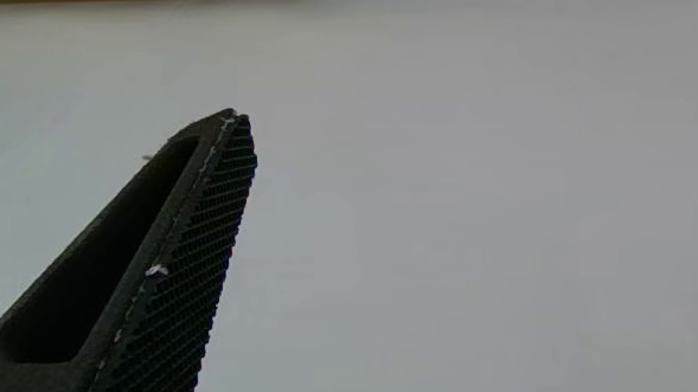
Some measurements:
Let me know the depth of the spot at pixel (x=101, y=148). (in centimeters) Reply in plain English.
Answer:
Seen from the camera, the spot at pixel (x=101, y=148) lies at a depth of 41.4 centimetres.
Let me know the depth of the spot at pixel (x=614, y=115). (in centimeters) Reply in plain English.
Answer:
Seen from the camera, the spot at pixel (x=614, y=115) lies at a depth of 41.1 centimetres.
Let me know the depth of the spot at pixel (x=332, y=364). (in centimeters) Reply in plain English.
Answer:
Seen from the camera, the spot at pixel (x=332, y=364) lies at a depth of 29.8 centimetres.
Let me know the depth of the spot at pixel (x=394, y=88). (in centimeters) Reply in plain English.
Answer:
Seen from the camera, the spot at pixel (x=394, y=88) lies at a depth of 44.4 centimetres.
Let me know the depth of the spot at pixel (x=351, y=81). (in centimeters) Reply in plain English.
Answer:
Seen from the camera, the spot at pixel (x=351, y=81) lies at a depth of 45.3 centimetres.
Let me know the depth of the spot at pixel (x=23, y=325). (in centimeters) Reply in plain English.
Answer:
Seen from the camera, the spot at pixel (x=23, y=325) lies at a depth of 8.2 centimetres.
